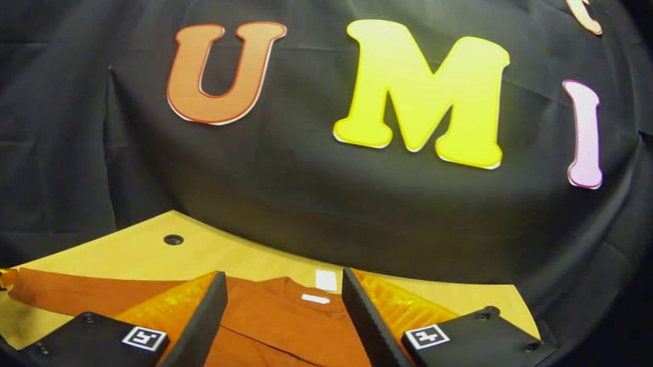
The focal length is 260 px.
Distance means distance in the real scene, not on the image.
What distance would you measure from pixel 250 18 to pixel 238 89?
0.708ft

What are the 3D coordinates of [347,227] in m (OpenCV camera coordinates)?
(0.049, 0.113, 0.563)

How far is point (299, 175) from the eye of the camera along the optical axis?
0.533 meters

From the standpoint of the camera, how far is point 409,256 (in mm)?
566

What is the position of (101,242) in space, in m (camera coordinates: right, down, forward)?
(-0.521, 0.180, 0.415)

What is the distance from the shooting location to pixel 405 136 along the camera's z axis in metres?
0.474

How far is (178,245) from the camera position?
0.534 m

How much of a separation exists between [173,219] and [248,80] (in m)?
0.500

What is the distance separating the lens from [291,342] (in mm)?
324

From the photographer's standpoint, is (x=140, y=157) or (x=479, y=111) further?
(x=140, y=157)

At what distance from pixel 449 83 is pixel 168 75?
26.42 inches

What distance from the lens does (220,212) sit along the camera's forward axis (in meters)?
0.630

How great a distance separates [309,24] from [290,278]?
0.644m

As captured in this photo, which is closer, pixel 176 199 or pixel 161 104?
pixel 161 104

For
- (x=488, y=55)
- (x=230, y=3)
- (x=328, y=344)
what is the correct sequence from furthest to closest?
(x=230, y=3) > (x=488, y=55) > (x=328, y=344)

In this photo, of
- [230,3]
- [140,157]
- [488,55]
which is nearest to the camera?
[488,55]

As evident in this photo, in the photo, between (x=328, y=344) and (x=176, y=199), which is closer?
(x=328, y=344)

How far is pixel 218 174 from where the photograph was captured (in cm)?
56.8

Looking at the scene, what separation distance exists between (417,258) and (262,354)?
1.383ft

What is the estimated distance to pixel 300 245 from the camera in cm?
62.0

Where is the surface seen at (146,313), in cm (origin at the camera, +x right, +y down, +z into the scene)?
(-7.7, 7.1, 8.0)

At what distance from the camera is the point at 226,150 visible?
1.785ft

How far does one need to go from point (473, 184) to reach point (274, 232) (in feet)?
1.580
